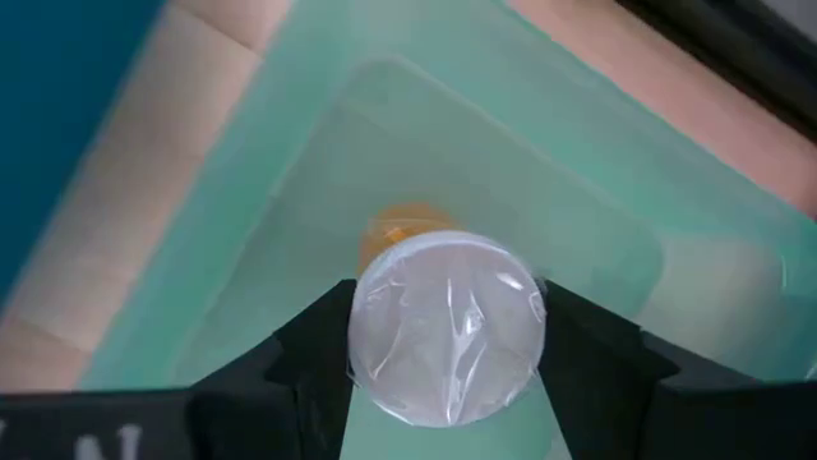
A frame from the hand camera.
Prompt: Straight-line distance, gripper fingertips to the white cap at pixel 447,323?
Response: Close to 0.020 metres.

